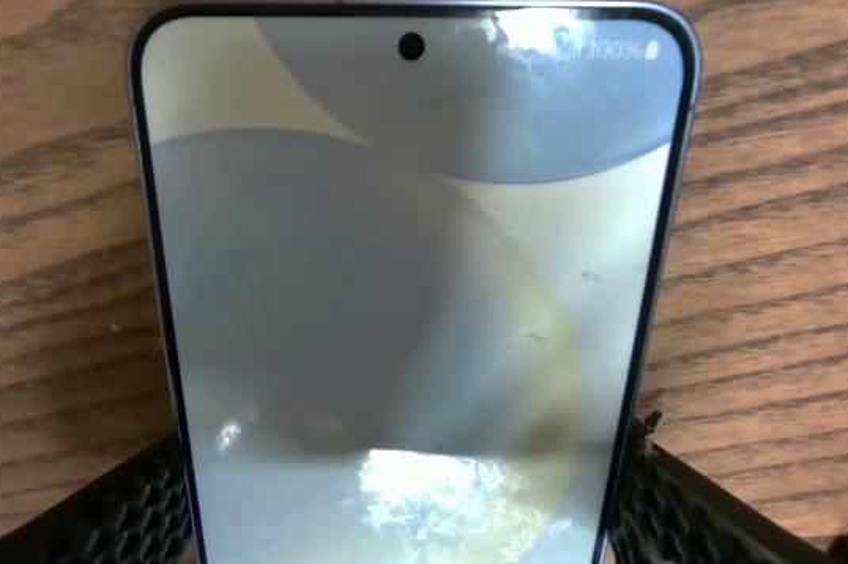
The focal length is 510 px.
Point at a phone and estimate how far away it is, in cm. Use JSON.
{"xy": [412, 281], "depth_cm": 7.5}
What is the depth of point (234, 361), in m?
0.080
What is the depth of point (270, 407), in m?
0.082
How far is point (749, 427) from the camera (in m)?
0.095
